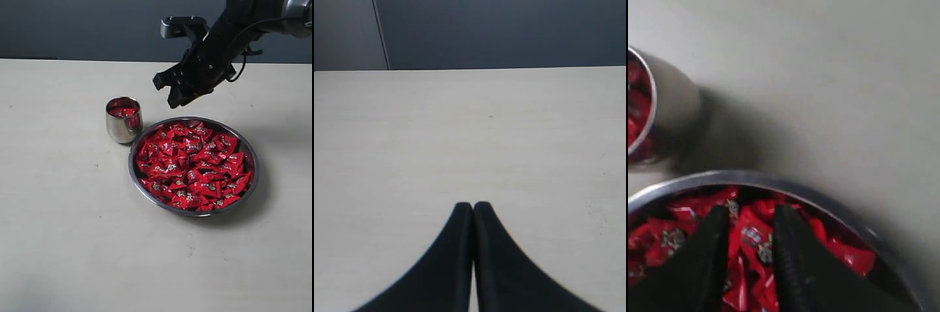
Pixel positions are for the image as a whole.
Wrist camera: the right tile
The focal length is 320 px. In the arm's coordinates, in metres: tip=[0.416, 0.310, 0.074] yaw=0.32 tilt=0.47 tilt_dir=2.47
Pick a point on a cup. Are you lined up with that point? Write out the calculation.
Cup: at (675, 104)
Going straight down, the gripper lands at: (781, 200)
Error right in the picture ≈ -0.051 m
Error up in the picture ≈ 0.053 m
Picture right, in the arm's axes = (cos(yaw), sin(yaw)) = (cos(0.32), sin(0.32)) = (0.949, 0.315)
Picture up, in the arm's axes = (-sin(yaw), cos(yaw)) = (-0.315, 0.949)
Move = error right * picture right + error up * picture up = -0.051 * (0.949, 0.315) + 0.053 * (-0.315, 0.949) = (-0.065, 0.034) m
Target = tip + move = (0.416, 0.310) + (-0.065, 0.034) = (0.351, 0.344) m
Distance to move = sqrt((-0.065)^2 + 0.034^2) = 0.073 m
Lined up (within 0.02 m)? 0.073 >= 0.02, so no
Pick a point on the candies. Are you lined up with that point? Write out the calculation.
Candies: at (851, 257)
Going straight down, the gripper lands at: (781, 200)
Error right in the picture ≈ 0.039 m
Error up in the picture ≈ -0.026 m
Picture right, in the arm's axes = (cos(yaw), sin(yaw)) = (cos(0.32), sin(0.32)) = (0.949, 0.315)
Picture up, in the arm's axes = (-sin(yaw), cos(yaw)) = (-0.315, 0.949)
Move = error right * picture right + error up * picture up = 0.039 * (0.949, 0.315) + (-0.026) * (-0.315, 0.949) = (0.045, -0.012) m
Target = tip + move = (0.416, 0.310) + (0.045, -0.012) = (0.461, 0.298) m
Distance to move = sqrt(0.045^2 + (-0.012)^2) = 0.047 m
Lined up (within 0.02 m)? 0.047 >= 0.02, so no
